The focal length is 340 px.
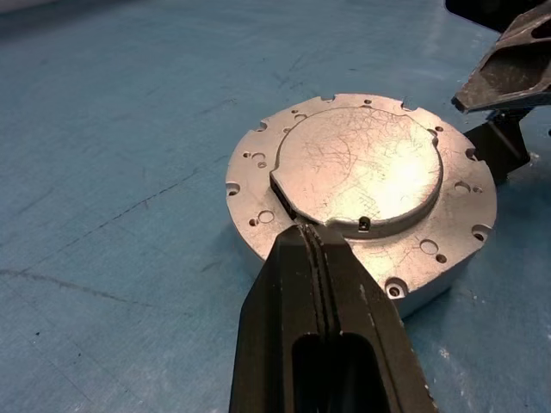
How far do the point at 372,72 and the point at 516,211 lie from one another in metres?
0.160

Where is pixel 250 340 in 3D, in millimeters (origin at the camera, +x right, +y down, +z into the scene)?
(-4, 24, 63)

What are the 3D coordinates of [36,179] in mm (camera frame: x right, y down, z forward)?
(-139, -18, 197)

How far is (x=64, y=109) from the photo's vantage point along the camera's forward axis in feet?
0.851

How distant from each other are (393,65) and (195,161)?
7.33 inches

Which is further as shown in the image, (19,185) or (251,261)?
(19,185)

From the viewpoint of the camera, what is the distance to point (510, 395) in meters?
0.111

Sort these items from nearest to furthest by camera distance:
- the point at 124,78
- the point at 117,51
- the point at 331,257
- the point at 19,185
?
the point at 331,257 < the point at 19,185 < the point at 124,78 < the point at 117,51

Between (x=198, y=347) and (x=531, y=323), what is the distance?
0.410ft

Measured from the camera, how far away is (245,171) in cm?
13.4

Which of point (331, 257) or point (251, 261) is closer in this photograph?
point (331, 257)

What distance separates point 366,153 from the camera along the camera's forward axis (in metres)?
0.125

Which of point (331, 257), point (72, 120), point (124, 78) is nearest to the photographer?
point (331, 257)

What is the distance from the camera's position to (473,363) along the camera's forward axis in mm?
119

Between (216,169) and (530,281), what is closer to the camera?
(530,281)

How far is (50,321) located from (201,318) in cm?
6.0

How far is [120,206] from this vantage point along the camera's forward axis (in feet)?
0.578

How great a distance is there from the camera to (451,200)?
0.390ft

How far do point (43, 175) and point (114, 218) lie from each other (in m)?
0.068

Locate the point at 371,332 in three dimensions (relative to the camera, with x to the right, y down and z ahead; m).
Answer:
(0.017, 0.022, 0.060)

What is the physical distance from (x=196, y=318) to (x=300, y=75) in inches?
8.58

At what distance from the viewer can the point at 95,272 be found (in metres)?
0.148

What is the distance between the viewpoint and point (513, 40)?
0.108 metres
